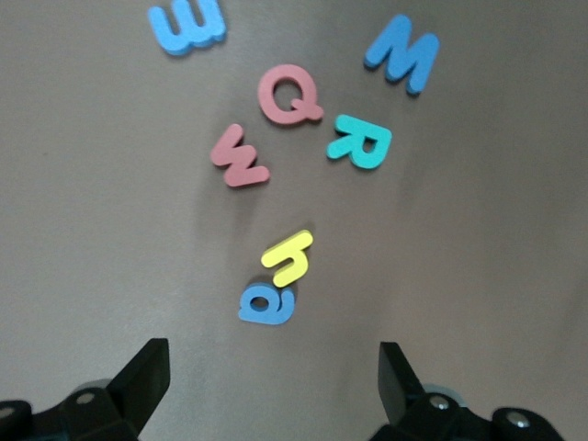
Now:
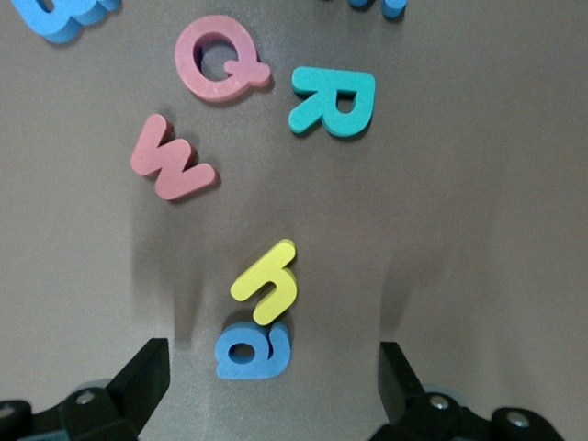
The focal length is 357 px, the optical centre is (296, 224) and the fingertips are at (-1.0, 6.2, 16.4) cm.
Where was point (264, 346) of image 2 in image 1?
[276, 301]
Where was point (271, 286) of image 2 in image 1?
[289, 260]
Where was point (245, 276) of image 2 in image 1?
[274, 250]
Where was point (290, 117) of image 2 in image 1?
[329, 147]
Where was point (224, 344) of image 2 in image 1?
[248, 296]
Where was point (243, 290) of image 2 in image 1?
[270, 260]
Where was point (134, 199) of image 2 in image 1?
[207, 181]
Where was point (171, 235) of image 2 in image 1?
[227, 211]
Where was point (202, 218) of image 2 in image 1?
[251, 203]
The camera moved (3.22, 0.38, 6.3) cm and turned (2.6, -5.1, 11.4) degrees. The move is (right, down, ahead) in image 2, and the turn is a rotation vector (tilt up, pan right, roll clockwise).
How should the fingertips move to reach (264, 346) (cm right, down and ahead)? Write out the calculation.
In image 1: (276, 301)
Lens distortion: small
With the camera's turn undone = (276, 301) rotated by (-2.6, 5.1, -11.4) degrees = (325, 317)
Disparity in x = 325 − 264 = 61 px
Pixels from centre = 325 − 296 = 29 px
Depth = (focal length × move right − pixels from centre × move ahead) ÷ disparity = (357 × 3.22 − 29 × 6.3) ÷ 61 = (1149.54 − 182.7) ÷ 61 = 966.84 ÷ 61 = 15.8 cm
Right of the camera = (x − centre x) × depth ÷ focal length = (264 − 296) × 15.8 ÷ 357 = -1.4 cm
Down from the camera = (y − centre y) × depth ÷ focal length = (346 − 224) × 15.8 ÷ 357 = 5.4 cm
From the fingertips = (right, down, depth) − fingertips = (-1.4, 5.4, 15.8) − (-1.0, 6.2, 16.4) = (-0.4, -0.8, -0.6) cm
If I closed now, would that point be between the fingertips? yes
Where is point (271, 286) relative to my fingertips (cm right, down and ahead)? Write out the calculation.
In image 1: (289, 260)
Lens distortion: small
With the camera's turn undone = (289, 260) rotated by (-2.6, 5.1, -11.4) degrees = (330, 274)
Disparity in x = 330 − 271 = 59 px
Pixels from centre = 330 − 296 = 34 px
Depth = (focal length × move right − pixels from centre × move ahead) ÷ disparity = (357 × 3.22 − 34 × 6.3) ÷ 59 = (1149.54 − 214.2) ÷ 59 = 935.34 ÷ 59 = 15.9 cm
Right of the camera = (x − centre x) × depth ÷ focal length = (271 − 296) × 15.9 ÷ 357 = -1.1 cm
Down from the camera = (y − centre y) × depth ÷ focal length = (286 − 224) × 15.9 ÷ 357 = 2.8 cm
From the fingertips = (right, down, depth) − fingertips = (-1.1, 2.8, 15.9) − (-1.0, 6.2, 16.4) = (-0.1, -3.4, -0.5) cm
If I closed now, would that point be between the fingertips? no
